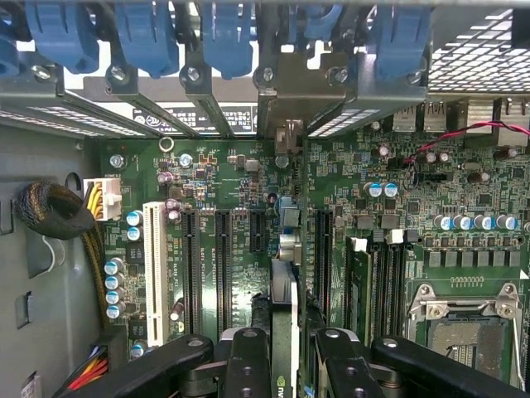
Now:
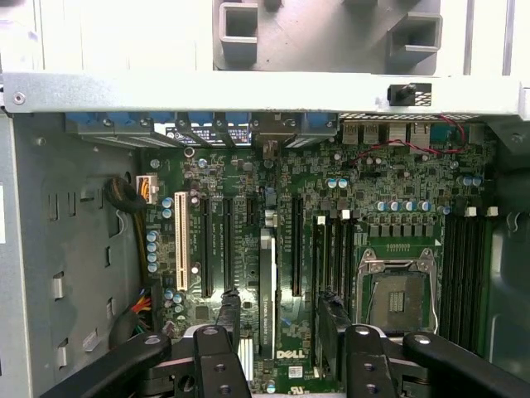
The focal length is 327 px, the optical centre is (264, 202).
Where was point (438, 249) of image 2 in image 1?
[524, 284]
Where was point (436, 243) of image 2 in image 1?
[522, 275]
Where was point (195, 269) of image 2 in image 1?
[174, 315]
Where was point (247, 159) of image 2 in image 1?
[250, 155]
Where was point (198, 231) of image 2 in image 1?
[179, 259]
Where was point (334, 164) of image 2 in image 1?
[378, 162]
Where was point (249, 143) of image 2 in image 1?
[254, 131]
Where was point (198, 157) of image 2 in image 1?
[179, 151]
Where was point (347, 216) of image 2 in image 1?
[399, 239]
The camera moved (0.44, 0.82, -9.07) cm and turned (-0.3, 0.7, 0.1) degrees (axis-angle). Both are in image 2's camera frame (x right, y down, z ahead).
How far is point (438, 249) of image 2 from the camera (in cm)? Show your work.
Same point in image 1: (524, 284)
Lens distortion: small
Without the rotation = (524, 284) rotated by (0.3, -0.7, -0.1) degrees = (517, 281)
Shift in x = 517 − 438 = 79 px
Pixels from centre = 517 − 264 = 253 px
Depth = (focal length × move right − pixels from centre × move ahead) / shift = (327 × 0.44 − 253 × (-9.07)) / 79 = (143.88 − (-2294.71)) / 79 = 2438.59 / 79 = 30.9 cm
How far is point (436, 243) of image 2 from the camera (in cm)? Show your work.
Same point in image 1: (522, 275)
Lens distortion: small
Without the rotation = (522, 275) rotated by (0.3, -0.7, -0.1) degrees = (515, 272)
Shift in x = 515 − 436 = 79 px
Pixels from centre = 515 − 264 = 251 px
Depth = (focal length × move right − pixels from centre × move ahead) / shift = (327 × 0.44 − 251 × (-9.07)) / 79 = (143.88 − (-2276.57)) / 79 = 2420.45 / 79 = 30.6 cm
